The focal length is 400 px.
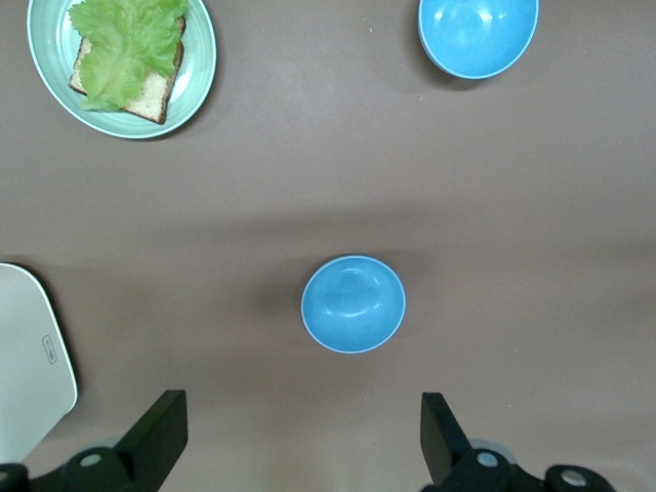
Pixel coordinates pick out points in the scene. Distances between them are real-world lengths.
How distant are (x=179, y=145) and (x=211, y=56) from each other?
11.2 cm

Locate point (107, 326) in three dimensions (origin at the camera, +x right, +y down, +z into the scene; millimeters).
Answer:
(-312, 106, 550)

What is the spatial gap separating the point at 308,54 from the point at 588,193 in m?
0.420

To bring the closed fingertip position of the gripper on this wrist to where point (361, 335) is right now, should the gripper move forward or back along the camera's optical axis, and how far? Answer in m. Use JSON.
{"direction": "forward", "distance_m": 0.378}

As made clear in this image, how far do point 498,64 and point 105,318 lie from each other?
60.3 cm

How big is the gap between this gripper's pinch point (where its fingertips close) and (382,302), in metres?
0.390

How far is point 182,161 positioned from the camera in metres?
0.499

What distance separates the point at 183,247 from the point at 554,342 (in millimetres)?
561

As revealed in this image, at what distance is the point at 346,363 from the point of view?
0.589 meters

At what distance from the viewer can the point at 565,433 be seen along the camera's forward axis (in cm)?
64.9

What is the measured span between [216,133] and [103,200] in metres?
0.171

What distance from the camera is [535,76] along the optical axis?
50.0 centimetres

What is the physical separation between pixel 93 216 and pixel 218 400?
0.312 m

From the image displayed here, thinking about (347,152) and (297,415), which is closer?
(347,152)

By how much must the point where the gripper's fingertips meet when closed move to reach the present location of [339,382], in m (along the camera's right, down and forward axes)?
(0.023, 0.137, 0.433)

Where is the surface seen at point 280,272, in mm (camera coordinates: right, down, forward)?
(-70, 30, 546)

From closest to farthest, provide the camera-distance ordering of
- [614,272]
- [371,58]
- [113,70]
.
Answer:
[113,70], [371,58], [614,272]

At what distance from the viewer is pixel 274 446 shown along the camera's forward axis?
2.032 feet

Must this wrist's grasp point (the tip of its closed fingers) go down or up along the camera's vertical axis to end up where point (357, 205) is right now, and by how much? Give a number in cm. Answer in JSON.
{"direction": "up", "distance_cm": 12.2}

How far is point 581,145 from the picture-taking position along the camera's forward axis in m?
0.526

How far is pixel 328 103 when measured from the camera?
49.3cm

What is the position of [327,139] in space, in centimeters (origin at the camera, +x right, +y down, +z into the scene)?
(-0.5, -14.0, 50.4)

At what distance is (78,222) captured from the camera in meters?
0.510

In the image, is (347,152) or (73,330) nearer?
(347,152)

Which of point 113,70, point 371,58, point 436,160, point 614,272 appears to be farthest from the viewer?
point 614,272

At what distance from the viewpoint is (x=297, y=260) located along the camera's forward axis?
21.38 inches
